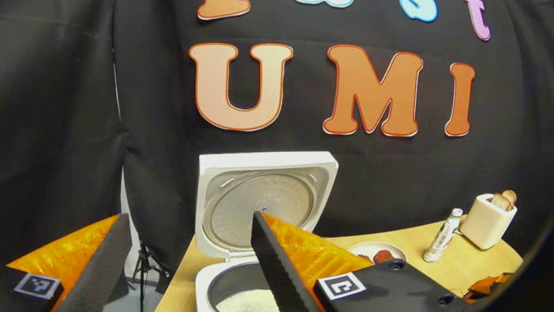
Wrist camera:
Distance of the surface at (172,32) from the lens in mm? 734
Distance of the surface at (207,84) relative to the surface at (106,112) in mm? 366
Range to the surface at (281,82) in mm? 785
